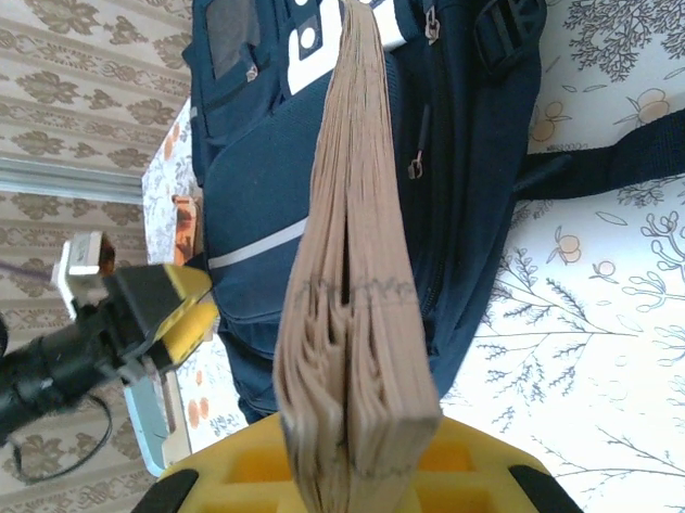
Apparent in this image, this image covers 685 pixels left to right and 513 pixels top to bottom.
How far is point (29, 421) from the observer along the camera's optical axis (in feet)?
1.027

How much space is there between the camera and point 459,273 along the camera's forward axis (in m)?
0.210

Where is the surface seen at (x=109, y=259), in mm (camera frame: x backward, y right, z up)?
(-383, -211, -3)

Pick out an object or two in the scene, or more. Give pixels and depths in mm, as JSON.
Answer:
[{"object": "book", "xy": [349, 322], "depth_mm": 59}]

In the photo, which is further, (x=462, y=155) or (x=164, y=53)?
(x=164, y=53)

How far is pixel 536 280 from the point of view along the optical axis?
216 millimetres

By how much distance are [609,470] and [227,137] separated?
14.21 inches

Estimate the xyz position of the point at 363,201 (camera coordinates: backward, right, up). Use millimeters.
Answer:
(-66, 3, 9)

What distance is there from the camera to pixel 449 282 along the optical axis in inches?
8.37

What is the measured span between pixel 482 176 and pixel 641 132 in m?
0.067

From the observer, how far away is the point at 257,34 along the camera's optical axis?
0.350 meters

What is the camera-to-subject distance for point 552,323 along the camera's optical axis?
21.0 cm

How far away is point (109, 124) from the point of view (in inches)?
26.74

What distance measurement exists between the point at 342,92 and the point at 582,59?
0.603 ft

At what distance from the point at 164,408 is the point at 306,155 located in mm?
470

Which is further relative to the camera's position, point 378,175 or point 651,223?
point 651,223

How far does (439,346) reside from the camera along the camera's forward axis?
217 millimetres

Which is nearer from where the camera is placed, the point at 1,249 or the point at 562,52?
the point at 562,52
